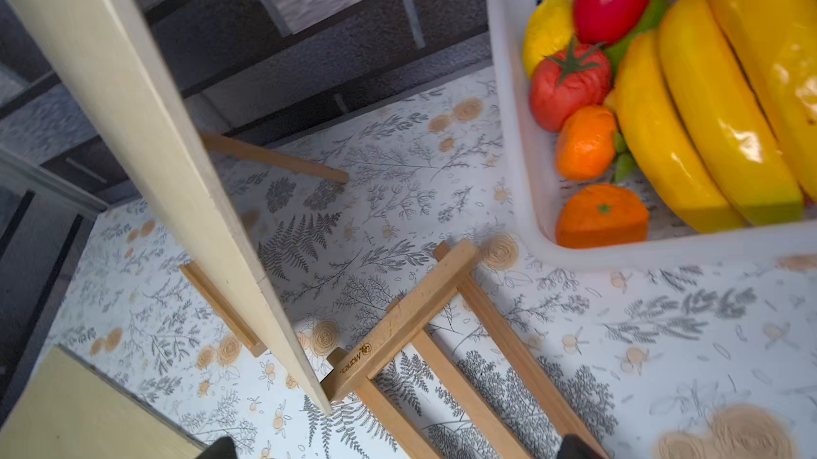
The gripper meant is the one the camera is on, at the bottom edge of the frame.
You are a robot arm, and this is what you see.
| side offset from the gripper to the easel at column 356, row 368 | 0.037m to the left |
| forward gap from the jaw tips along the gripper's pointing direction to the easel at column 356, row 368 | 0.163m |
